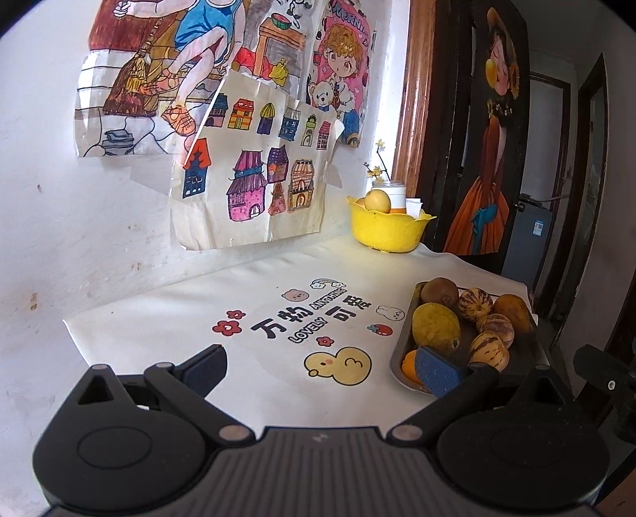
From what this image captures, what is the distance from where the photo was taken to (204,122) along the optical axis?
1.043 feet

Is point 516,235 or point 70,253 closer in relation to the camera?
point 70,253

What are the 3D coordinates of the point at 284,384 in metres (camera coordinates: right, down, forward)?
(-0.030, 0.092, 0.238)

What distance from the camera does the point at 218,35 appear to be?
277 millimetres

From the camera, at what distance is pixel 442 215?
3.146 feet

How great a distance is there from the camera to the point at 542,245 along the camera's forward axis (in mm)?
1621

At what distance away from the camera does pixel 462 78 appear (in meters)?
0.776

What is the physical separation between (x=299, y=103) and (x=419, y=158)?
390mm

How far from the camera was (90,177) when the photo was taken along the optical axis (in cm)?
23.2

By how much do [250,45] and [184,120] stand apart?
164 mm

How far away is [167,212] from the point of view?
0.336 m

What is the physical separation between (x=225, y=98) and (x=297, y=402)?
1.217 feet

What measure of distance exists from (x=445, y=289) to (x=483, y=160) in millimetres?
919

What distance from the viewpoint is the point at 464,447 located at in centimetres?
5.0

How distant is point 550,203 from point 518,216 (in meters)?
0.732

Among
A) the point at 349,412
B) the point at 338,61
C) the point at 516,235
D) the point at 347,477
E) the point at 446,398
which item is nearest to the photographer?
the point at 347,477

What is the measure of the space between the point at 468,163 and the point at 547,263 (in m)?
1.719

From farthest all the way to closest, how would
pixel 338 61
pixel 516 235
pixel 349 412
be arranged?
pixel 516 235 > pixel 338 61 > pixel 349 412

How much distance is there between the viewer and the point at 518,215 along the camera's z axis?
155.6 centimetres

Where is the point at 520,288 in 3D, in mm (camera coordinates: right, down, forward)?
(466, 29, 573)

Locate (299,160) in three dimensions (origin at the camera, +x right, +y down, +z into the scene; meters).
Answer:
(-0.039, -0.215, 0.520)

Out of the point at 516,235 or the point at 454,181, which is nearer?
the point at 454,181

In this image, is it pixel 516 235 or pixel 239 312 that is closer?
pixel 239 312
